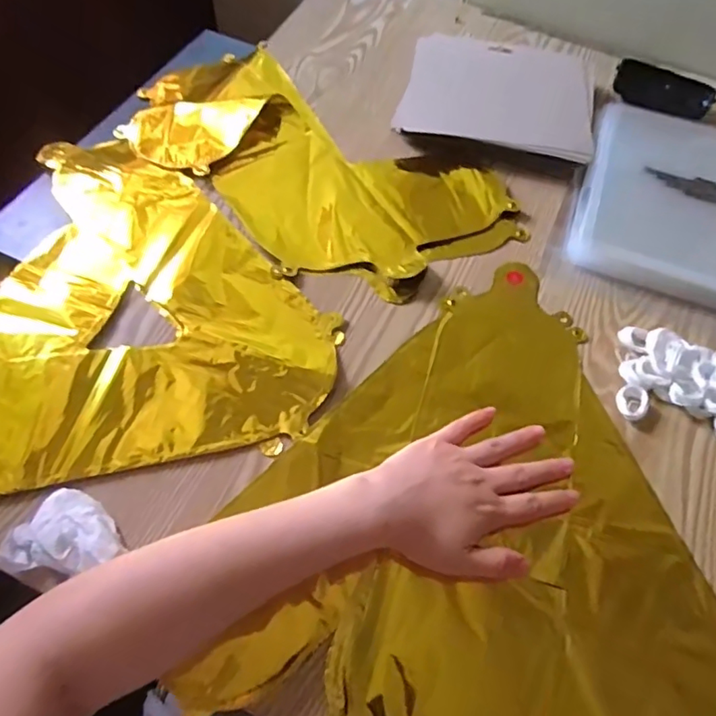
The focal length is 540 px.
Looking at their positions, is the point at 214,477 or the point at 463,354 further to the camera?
the point at 463,354

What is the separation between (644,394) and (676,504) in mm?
86

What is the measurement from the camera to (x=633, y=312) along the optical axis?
48.7 centimetres

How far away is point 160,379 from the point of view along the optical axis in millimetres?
423

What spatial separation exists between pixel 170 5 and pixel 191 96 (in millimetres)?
763

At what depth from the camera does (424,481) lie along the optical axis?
358 millimetres

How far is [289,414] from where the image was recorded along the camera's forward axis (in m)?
0.416

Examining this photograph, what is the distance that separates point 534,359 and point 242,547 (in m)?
0.282

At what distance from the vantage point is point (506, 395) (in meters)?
0.438

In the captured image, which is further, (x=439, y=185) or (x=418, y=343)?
(x=439, y=185)

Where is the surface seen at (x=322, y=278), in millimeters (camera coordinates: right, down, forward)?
(-32, -72, 488)

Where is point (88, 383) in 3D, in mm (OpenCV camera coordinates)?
(-211, 20, 423)

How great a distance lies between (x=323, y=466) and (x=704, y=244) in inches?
16.26

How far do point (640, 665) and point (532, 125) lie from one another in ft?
1.710

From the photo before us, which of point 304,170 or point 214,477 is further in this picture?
point 304,170

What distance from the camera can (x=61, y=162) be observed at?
55.7cm

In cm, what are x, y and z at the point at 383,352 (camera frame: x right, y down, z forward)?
(2.1, -0.4, 45.3)

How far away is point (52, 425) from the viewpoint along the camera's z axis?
0.408m

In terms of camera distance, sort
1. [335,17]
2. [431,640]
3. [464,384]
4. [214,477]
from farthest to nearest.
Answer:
[335,17] > [464,384] > [214,477] > [431,640]

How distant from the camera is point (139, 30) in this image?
1.137m

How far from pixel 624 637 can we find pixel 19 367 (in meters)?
0.484

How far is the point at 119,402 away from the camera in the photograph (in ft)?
1.369

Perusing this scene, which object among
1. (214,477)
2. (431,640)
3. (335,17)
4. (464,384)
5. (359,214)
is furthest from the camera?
(335,17)
